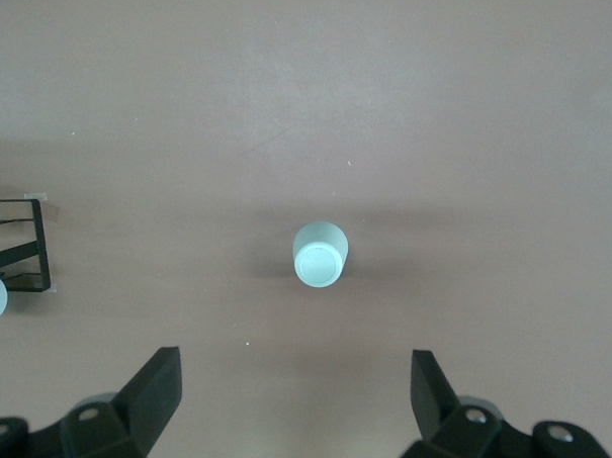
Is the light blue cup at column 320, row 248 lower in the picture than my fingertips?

No.

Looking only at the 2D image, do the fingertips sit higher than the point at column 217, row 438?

Yes.

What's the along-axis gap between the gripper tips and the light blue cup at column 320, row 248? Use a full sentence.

For the fingertips to be even with the light blue cup at column 320, row 248, the arm must advance 0.295 metres.

